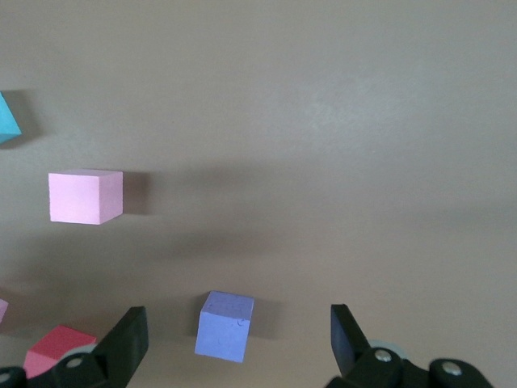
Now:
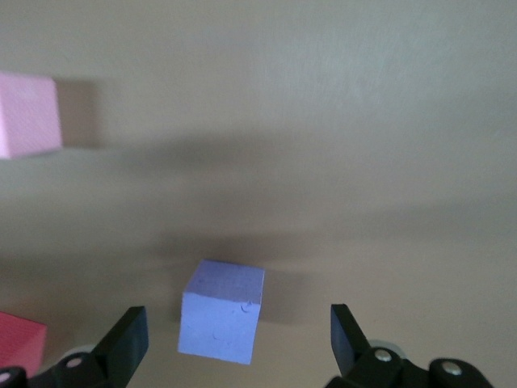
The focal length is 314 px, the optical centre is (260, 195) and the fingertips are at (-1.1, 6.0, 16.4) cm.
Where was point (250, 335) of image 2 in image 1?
[243, 342]
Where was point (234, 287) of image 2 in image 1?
[233, 309]
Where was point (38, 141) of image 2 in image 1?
[113, 213]
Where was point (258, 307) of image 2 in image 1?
[248, 322]
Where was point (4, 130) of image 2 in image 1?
[99, 208]
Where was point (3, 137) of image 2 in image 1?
[98, 212]
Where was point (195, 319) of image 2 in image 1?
[206, 330]
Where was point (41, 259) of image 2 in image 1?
[99, 286]
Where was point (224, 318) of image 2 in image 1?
[226, 329]
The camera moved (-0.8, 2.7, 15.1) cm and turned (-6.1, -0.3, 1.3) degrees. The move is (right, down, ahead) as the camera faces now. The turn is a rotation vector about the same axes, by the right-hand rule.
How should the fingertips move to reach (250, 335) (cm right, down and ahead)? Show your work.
In image 1: (243, 342)
Lens distortion: small
With the camera's turn undone = (243, 342) rotated by (6.1, 0.3, -1.3) degrees = (248, 303)
Disparity in y = 303 − 335 = -32 px
Pixels from centre = 303 − 195 = 108 px
Depth = (focal length × move down − pixels from centre × move ahead) / disparity = (314 × 2.7 − 108 × 15.1) / (-32) = (847.8 − 1630.8) / (-32) = -783 / (-32) = 24.5 cm
Right of the camera = (x − centre x) × depth / focal length = (250 − 260) × 24.5 / 314 = -0.8 cm
Down from the camera = (y − centre y) × depth / focal length = (335 − 195) × 24.5 / 314 = 10.9 cm
Offset = (right, down, depth) − fingertips = (-0.8, 10.9, 24.5) − (-1.1, 6.0, 16.4) = (0.3, 4.9, 8.1) cm
If I closed now, would that point be between the fingertips? no
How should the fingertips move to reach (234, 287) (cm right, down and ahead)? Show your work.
In image 1: (233, 309)
Lens distortion: small, but the shift is too small to rely on once the turn is undone
Depth by eye ≈ 26.1 cm
Right of the camera = (x − centre x) × depth / focal length = (234 − 260) × 26.1 / 314 = -2.2 cm
Down from the camera = (y − centre y) × depth / focal length = (287 − 195) × 26.1 / 314 = 7.6 cm
Offset = (right, down, depth) − fingertips = (-2.2, 7.6, 26.1) − (-1.1, 6.0, 16.4) = (-1.1, 1.6, 9.7) cm
If I closed now, would that point be between the fingertips? no
